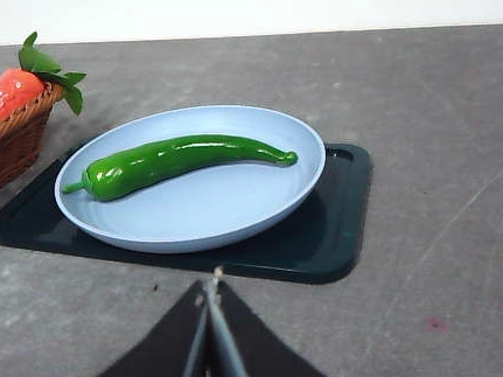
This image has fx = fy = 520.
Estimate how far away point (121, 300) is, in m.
0.318
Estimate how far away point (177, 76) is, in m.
0.637
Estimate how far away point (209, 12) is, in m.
0.729
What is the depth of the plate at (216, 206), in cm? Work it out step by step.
Physical size ≈ 18.8 cm
Opposite edges: (57, 200), (324, 159)
Apparent size = sqrt((324 - 57)^2 + (200 - 159)^2) = 270 px
Distance = focal length * physical size / apparent size = 520 * 18.8 / 270 = 36.2 cm
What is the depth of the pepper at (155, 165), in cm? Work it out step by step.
Physical size ≈ 14.6 cm
Opposite edges: (79, 181), (267, 144)
Apparent size = sqrt((267 - 79)^2 + (181 - 144)^2) = 192 px
Distance = focal length * physical size / apparent size = 520 * 14.6 / 192 = 39.5 cm
